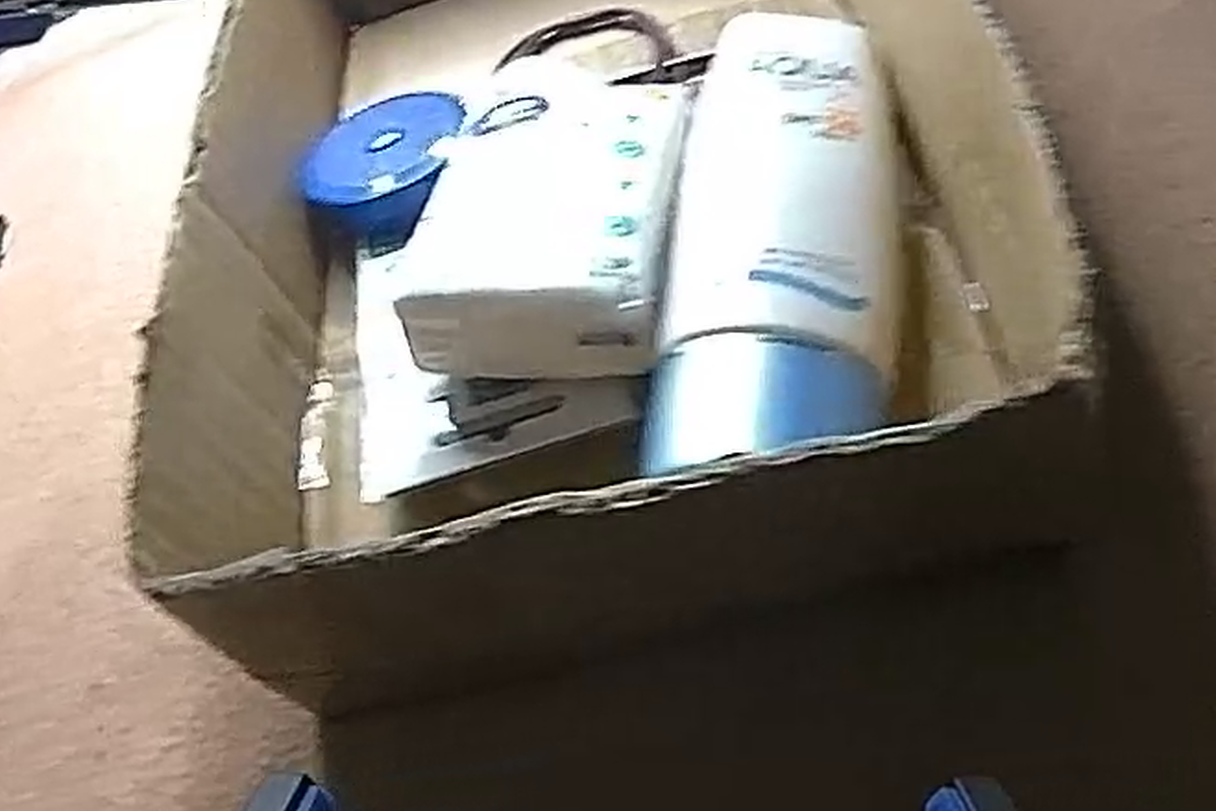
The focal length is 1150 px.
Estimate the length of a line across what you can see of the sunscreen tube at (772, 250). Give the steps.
Physical size ≈ 4.5 cm
Opposite edges: (673, 237), (898, 268)
Size in pixels = √((898 - 673)² + (268 - 237)²) = 227 px
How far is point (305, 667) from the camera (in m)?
0.21
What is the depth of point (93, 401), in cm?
30.7
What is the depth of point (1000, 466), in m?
0.17
